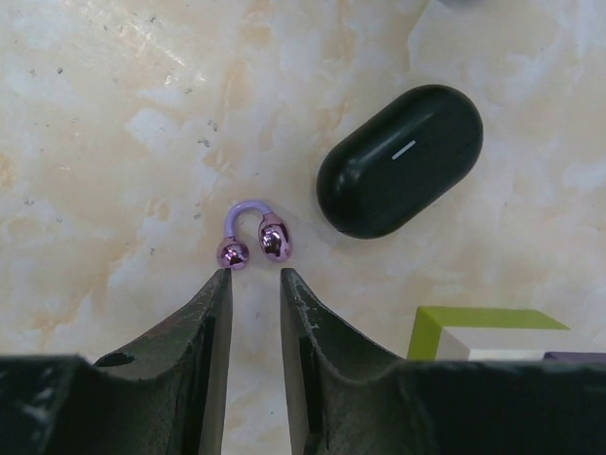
### How much is the width of the black oval case?
3.8 centimetres

### Guess the length of the black oval case.
6.6 centimetres

### What's the distance between the earbud at [274, 235] and the black oval case at [408, 153]?
5.5 centimetres

### Estimate the camera's range to the earbud.
15.6 centimetres

### From the camera, how far is the black oval case?
14.5 centimetres

